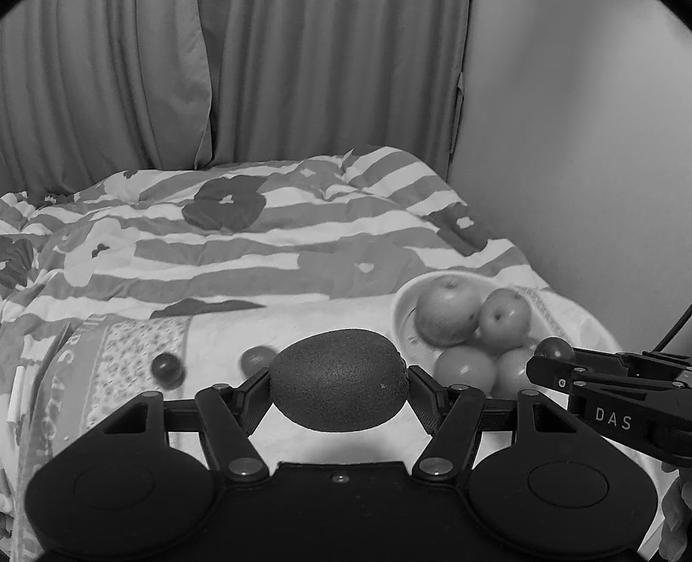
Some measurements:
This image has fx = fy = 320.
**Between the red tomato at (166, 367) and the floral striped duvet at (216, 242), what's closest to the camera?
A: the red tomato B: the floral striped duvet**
A

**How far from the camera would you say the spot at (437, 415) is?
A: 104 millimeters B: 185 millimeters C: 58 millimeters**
A

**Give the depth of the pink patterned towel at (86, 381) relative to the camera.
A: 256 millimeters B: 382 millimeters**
A

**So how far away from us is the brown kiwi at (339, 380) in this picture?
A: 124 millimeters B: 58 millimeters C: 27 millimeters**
A

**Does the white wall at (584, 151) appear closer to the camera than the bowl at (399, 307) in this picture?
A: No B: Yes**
A

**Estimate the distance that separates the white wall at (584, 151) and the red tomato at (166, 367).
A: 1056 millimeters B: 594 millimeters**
A

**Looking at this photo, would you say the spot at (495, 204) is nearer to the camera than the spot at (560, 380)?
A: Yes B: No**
B

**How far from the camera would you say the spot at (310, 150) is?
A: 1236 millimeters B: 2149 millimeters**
A

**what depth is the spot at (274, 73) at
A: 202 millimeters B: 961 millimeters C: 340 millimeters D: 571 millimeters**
B

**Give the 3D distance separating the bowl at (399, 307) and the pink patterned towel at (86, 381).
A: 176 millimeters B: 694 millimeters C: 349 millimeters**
C

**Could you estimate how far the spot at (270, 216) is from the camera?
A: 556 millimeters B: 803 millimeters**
B

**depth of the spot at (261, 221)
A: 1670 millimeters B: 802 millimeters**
B

